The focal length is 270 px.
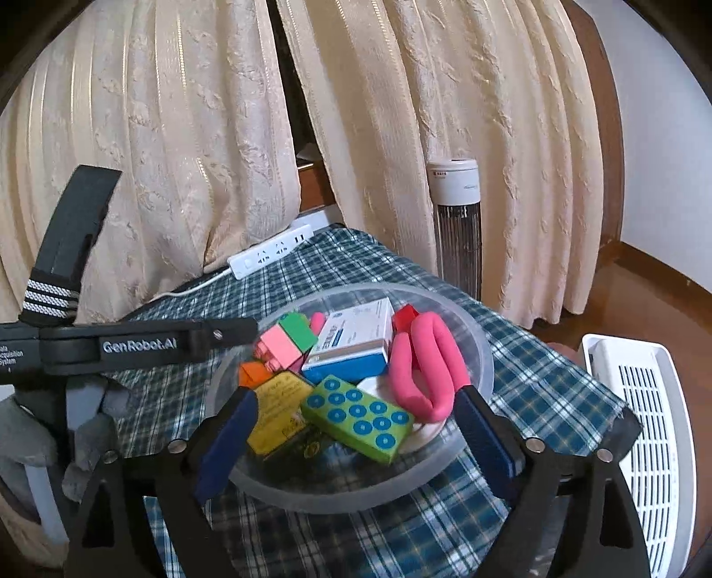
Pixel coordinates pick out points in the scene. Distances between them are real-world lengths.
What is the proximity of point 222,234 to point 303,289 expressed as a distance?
0.31m

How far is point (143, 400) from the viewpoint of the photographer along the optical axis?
25.4 cm

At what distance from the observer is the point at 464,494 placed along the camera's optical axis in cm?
12.4

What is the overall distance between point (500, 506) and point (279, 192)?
53.2 centimetres

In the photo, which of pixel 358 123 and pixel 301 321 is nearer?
pixel 301 321

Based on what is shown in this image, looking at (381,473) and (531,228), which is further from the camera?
(531,228)

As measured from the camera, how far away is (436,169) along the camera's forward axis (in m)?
0.51

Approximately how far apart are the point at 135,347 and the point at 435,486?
17.2cm

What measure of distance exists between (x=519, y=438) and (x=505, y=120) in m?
0.79

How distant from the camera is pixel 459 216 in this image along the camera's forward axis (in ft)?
1.88

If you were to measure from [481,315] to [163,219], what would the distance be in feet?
1.84

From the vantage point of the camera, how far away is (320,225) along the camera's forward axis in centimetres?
64.8

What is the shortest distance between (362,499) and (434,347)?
10.3 cm

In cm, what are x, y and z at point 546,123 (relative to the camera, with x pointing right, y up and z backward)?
(64.6, 65.0, -60.1)

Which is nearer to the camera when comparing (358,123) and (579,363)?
(579,363)

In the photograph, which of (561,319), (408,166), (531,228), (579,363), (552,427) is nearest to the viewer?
(552,427)

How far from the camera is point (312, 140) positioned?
55.6 centimetres

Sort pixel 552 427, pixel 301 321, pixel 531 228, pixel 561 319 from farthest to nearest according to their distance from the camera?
pixel 561 319 → pixel 531 228 → pixel 301 321 → pixel 552 427

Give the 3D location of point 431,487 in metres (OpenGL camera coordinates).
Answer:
(0.044, -0.103, -0.134)

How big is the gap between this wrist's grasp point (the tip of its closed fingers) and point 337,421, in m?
0.03

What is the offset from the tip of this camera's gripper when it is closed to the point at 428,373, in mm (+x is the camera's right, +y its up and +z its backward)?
(42, 0, -32)

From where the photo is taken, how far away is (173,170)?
0.40 meters

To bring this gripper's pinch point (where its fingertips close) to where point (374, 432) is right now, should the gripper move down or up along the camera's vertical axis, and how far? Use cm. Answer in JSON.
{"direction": "down", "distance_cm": 2.6}

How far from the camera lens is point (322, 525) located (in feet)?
0.41

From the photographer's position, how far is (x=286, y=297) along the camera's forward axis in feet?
1.25

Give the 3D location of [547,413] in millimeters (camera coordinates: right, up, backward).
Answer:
(130, -69, -146)

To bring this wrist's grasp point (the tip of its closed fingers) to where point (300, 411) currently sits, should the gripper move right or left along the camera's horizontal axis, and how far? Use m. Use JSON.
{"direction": "left", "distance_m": 0.038}
